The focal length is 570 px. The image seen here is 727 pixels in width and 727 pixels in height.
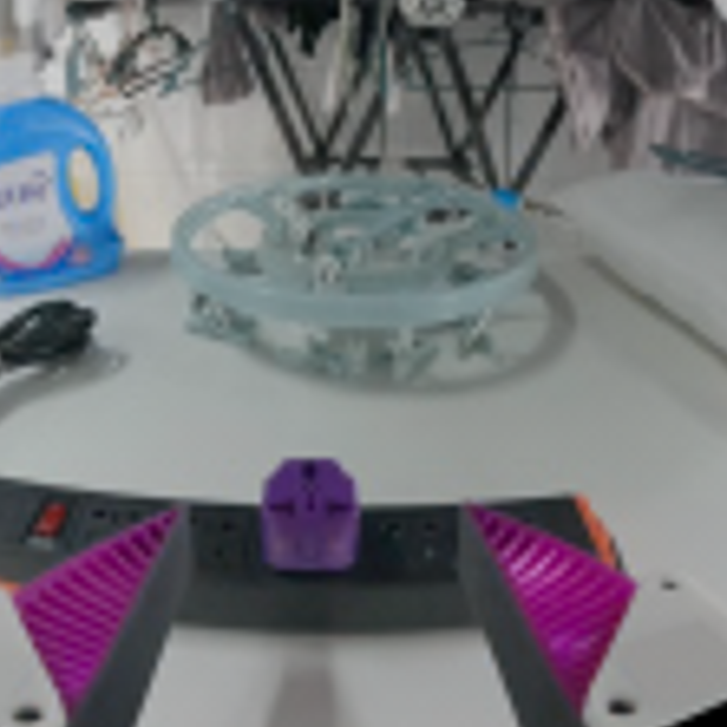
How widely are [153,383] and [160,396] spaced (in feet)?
0.06

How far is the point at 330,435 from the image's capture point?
14.33 inches

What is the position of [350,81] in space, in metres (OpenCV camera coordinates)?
(-0.020, -0.549, 1.029)

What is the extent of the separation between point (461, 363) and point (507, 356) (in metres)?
0.04

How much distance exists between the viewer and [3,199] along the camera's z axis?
437 mm

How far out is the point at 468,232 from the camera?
519mm

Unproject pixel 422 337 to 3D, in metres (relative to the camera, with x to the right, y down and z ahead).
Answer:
(0.046, -0.020, 0.443)

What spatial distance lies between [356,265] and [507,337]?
5.57 inches

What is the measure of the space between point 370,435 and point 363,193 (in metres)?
0.32

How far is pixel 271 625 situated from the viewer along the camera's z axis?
233 millimetres

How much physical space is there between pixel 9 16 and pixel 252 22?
48.1 centimetres

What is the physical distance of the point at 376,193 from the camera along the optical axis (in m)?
0.59

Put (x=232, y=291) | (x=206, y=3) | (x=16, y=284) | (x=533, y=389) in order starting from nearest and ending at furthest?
(x=232, y=291)
(x=533, y=389)
(x=16, y=284)
(x=206, y=3)

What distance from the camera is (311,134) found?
1.46 meters

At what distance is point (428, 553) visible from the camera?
235mm

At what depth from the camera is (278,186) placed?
1.942 ft

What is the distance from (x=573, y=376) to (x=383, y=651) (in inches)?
10.79

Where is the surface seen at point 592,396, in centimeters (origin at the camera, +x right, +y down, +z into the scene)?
(17.3, 2.8, 40.8)

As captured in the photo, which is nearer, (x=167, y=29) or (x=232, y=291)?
(x=232, y=291)

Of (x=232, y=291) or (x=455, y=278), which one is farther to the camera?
(x=455, y=278)

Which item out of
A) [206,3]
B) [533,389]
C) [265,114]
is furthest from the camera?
[265,114]

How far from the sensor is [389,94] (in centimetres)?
83.9

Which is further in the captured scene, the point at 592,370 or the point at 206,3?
the point at 206,3
